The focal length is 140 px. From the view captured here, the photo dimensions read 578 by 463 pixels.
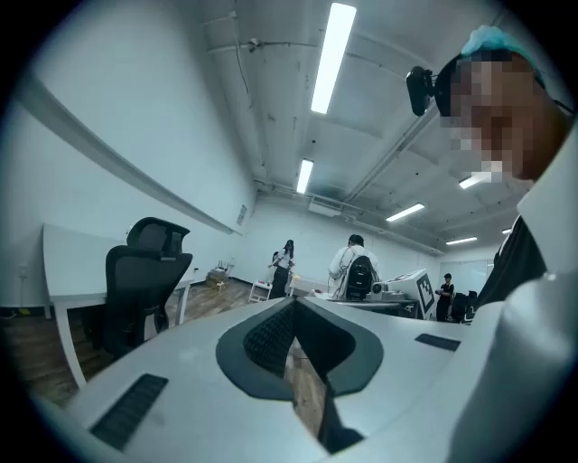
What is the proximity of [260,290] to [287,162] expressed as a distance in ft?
10.040

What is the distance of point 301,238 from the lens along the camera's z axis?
3.917 meters

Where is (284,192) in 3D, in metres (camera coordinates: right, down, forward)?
(-0.142, -1.058, 3.644)

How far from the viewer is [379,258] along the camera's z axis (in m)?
3.845

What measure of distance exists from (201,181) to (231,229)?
5.163ft

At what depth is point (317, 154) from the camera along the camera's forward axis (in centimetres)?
241.3

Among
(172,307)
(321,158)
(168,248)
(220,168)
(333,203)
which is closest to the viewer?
(168,248)

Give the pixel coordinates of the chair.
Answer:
(135,290)

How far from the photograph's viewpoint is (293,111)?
1.667m

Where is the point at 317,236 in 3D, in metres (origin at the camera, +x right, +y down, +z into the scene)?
(0.798, 0.165, 3.937)

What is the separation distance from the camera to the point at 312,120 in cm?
176.7

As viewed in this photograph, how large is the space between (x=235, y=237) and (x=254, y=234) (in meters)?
0.583

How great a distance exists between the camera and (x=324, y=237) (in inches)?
154.94

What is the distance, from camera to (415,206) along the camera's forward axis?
2.095 metres

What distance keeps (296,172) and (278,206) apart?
1301 mm

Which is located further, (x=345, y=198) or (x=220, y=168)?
(x=345, y=198)

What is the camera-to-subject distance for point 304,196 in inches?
145.53

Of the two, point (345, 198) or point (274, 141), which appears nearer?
point (274, 141)
